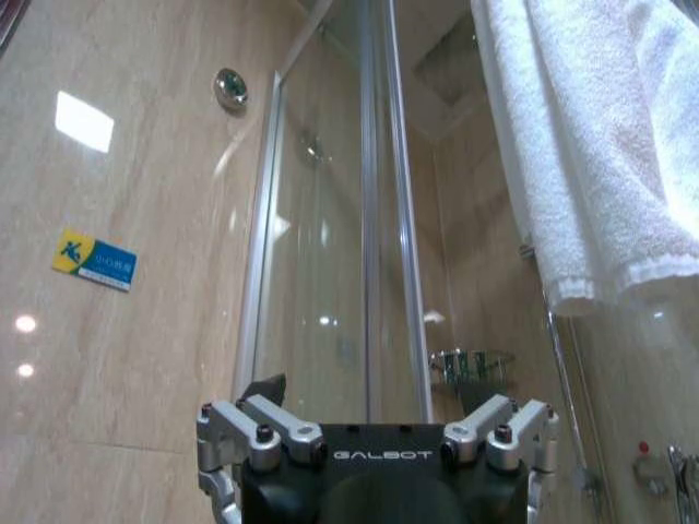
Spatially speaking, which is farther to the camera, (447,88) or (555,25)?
(447,88)

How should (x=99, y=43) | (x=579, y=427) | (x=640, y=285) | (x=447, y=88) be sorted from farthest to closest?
(x=447, y=88), (x=579, y=427), (x=99, y=43), (x=640, y=285)

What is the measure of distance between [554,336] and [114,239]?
1183 mm

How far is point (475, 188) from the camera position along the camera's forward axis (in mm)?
1486

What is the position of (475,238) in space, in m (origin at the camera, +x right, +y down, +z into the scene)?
(0.496, -0.084, 1.437)

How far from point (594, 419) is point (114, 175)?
4.215 feet

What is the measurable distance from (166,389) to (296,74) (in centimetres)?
72.7

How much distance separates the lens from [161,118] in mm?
842

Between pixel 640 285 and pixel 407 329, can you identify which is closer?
pixel 640 285

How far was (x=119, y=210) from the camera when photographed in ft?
2.379

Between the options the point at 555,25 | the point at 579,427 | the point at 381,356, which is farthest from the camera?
the point at 579,427

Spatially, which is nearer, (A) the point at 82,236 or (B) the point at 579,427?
(A) the point at 82,236

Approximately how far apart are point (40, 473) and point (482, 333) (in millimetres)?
1244

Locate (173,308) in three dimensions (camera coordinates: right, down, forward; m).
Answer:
(-0.373, 0.066, 0.741)

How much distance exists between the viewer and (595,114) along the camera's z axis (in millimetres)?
336

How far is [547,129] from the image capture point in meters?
0.392

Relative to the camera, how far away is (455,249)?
4.953 ft

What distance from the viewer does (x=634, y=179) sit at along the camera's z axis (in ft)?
0.989

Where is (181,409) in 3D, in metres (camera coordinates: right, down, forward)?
(-0.334, 0.211, 0.696)

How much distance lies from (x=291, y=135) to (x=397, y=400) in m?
0.710

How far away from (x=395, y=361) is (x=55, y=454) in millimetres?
544

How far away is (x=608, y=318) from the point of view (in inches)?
39.97

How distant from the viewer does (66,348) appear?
604 millimetres
